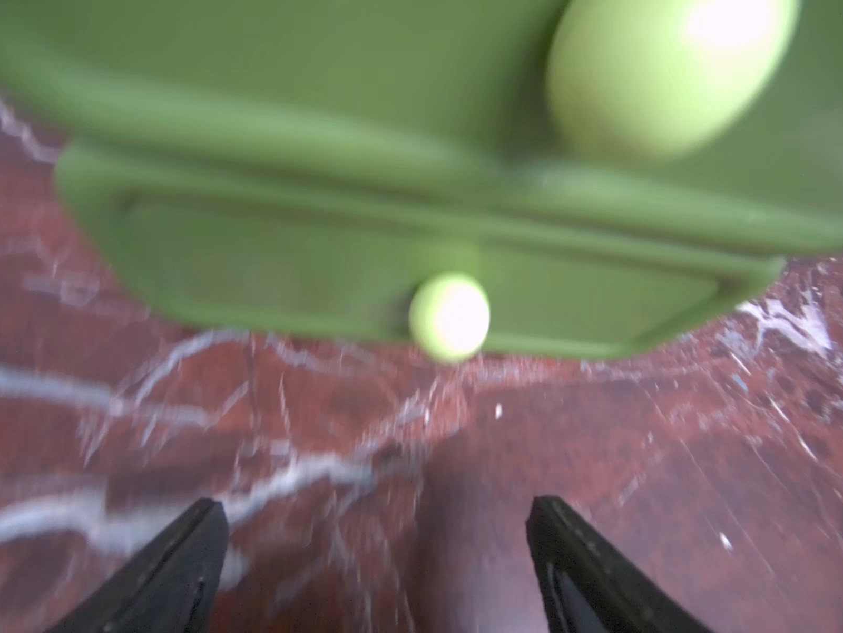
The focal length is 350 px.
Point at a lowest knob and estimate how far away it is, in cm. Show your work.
Pixel: (450, 317)
Opposite edges: (449, 273), (449, 363)
Size in pixels = 363 - 273 = 90 px
Actual size: about 2.3 cm
Distance from the camera = focal length * actual size / size in pixels = 350 * 2.3 / 90 = 8.9 cm
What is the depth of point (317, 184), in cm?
7.2
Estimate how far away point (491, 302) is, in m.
0.110
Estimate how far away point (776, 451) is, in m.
0.161
